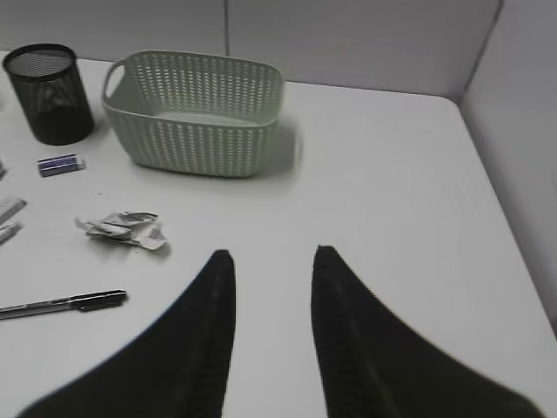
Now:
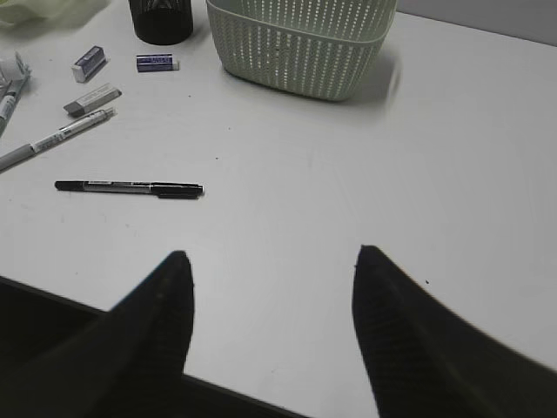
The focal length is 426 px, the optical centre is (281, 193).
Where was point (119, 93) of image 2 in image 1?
[24, 203]
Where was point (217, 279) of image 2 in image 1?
hidden
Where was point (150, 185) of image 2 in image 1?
[69, 301]
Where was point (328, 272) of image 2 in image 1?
[263, 354]
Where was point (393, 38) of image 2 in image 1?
[290, 107]
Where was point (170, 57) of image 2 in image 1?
[73, 157]
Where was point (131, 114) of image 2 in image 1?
[39, 224]
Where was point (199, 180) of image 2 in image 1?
[120, 285]
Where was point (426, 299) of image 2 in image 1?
on the gripper
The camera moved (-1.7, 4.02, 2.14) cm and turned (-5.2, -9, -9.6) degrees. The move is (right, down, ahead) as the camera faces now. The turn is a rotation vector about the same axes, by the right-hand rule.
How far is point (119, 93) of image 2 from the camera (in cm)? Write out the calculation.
Match in image 1: (24, 203)
Lens distortion: small
Without the rotation = (24, 203) rotated by (5.2, 9, 9.6) degrees = (111, 130)
Shift in y = 130 - 93 = 37 px
Pixels from centre = 130 - 193 = -63 px
Depth = (focal length * move down - pixels from centre * move ahead) / shift = (426 * 4.02 - (-63) * 2.14) / 37 = (1712.52 - (-134.82)) / 37 = 1847.34 / 37 = 49.9 cm
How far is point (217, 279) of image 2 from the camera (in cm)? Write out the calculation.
Match in image 1: hidden, so can't triangulate
Estimated depth ~ 36.3 cm
